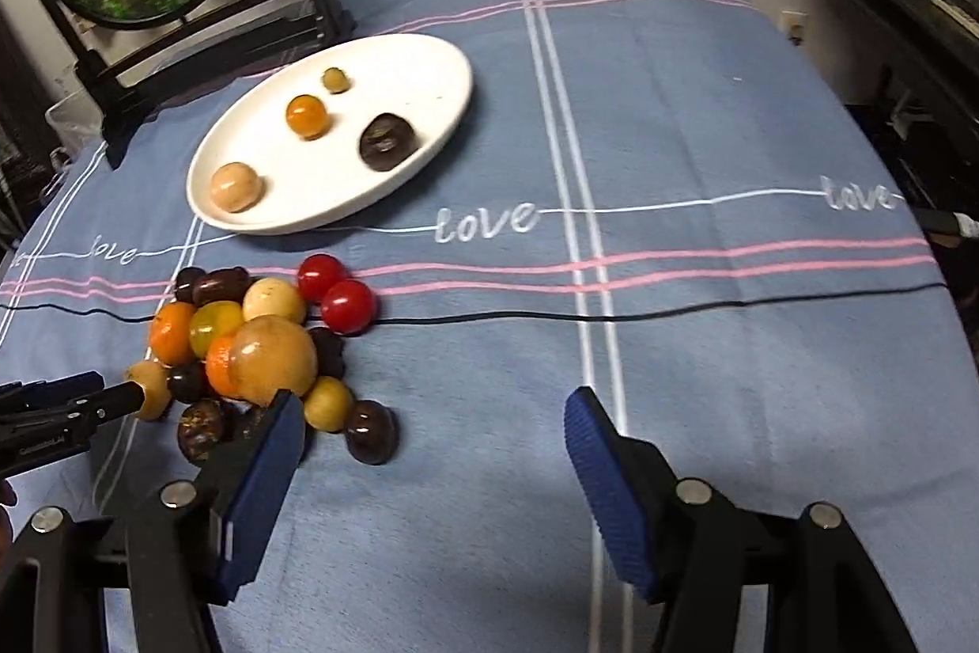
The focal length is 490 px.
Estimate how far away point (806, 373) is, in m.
0.18
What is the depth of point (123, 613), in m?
0.19
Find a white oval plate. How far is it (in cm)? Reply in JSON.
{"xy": [419, 78], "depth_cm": 40.8}
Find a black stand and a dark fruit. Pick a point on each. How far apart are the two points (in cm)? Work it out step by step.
Black stand: pixel (323, 24), depth ≈ 46.1 cm
Dark fruit: pixel (371, 432), depth ≈ 21.7 cm
Difference across the image ≈ 35.1 cm
Depth difference = 46.1 - 21.7 = 24.4 cm
Straight-line distance = √(difference across the image² + depth difference²) = √(35.1² + 24.4²) = 42.7 cm
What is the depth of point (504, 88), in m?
0.37
